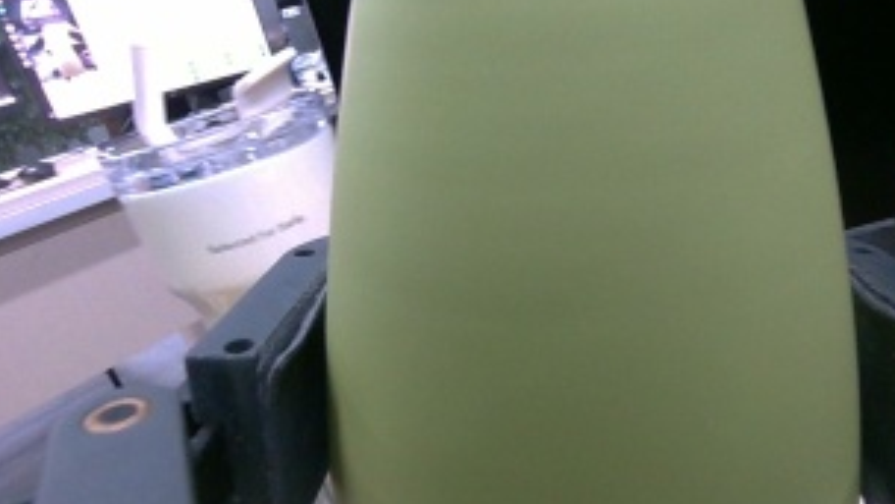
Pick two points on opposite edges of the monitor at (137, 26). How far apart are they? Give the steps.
True size: about 63.7 cm
Edges: (19, 53), (252, 1)
Size in the image = sqrt((252 - 19)^2 + (53 - 1)^2) = 239 px
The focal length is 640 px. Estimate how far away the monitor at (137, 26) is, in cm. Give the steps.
Distance = focal length * true size / size in the image = 640 * 63.7 / 239 = 170.6 cm
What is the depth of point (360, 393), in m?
0.07
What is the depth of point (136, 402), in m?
0.07
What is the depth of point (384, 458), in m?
0.07
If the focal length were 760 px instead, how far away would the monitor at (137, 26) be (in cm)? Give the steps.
Distance = focal length * true size / size in the image = 760 * 63.7 / 239 = 202.6 cm
